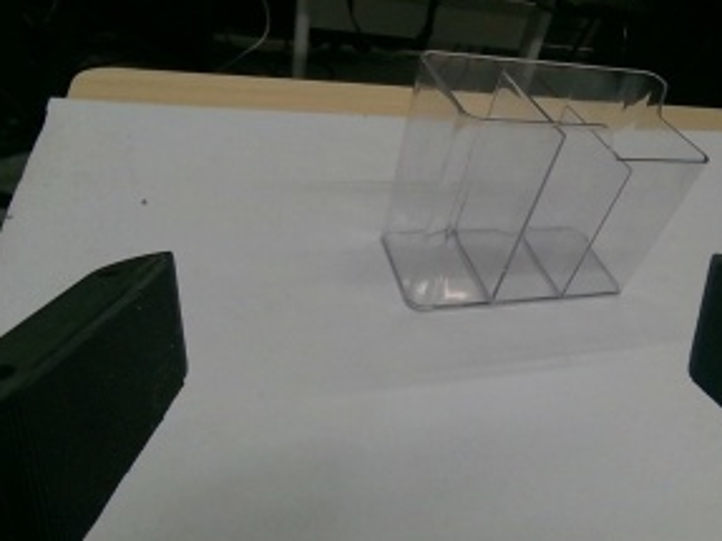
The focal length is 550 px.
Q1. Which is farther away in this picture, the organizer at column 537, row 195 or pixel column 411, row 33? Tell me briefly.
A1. It would be pixel column 411, row 33.

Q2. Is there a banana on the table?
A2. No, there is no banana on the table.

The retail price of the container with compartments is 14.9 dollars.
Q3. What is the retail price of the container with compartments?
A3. 14.9 dollars

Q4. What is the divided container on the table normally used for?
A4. Holding and sorting small items

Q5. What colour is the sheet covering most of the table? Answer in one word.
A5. White

